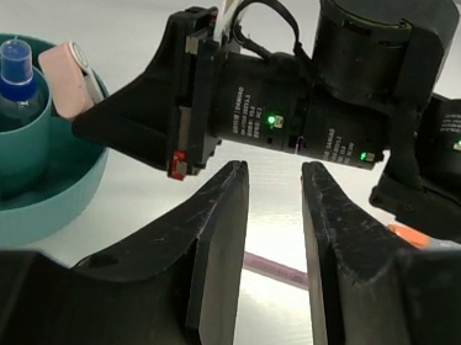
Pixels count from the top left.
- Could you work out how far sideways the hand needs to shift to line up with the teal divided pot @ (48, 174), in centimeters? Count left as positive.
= +18.9
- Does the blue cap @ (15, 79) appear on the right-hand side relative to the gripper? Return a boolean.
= false
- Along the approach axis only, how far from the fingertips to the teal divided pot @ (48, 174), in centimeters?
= 12.5
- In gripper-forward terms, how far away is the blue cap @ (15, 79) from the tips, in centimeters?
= 12.4
